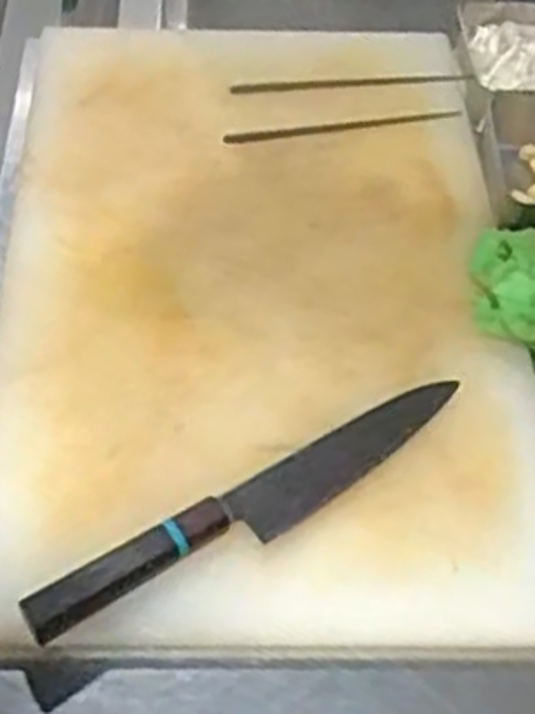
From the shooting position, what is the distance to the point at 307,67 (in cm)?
92.5

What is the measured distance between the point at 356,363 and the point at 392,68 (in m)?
0.32

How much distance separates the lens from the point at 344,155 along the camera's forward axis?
878 mm

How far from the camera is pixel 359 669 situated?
0.65m

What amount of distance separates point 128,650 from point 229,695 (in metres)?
0.07

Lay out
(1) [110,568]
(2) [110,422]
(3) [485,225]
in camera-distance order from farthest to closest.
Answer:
1. (3) [485,225]
2. (2) [110,422]
3. (1) [110,568]

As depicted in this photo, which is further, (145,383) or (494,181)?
(494,181)

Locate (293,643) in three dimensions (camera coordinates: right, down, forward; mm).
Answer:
(15, 175, 647)

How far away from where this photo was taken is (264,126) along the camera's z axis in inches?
35.03

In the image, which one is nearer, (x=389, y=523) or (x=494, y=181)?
(x=389, y=523)

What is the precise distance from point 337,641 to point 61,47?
577mm

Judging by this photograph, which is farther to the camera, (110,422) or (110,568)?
(110,422)

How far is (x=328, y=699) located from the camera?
2.088 feet

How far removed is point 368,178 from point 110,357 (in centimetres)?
28.6

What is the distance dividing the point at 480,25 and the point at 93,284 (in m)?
0.47

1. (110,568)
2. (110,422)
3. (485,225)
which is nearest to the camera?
(110,568)

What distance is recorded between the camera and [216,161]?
0.86 metres

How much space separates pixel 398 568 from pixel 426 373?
0.502 feet

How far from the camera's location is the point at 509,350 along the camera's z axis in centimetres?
76.4

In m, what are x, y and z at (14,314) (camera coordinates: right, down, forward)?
(-0.188, -0.032, 0.749)

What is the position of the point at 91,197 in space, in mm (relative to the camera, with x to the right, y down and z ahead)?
(-144, -130, 818)

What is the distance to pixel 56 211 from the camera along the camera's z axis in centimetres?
80.4

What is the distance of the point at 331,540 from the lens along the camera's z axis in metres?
0.67
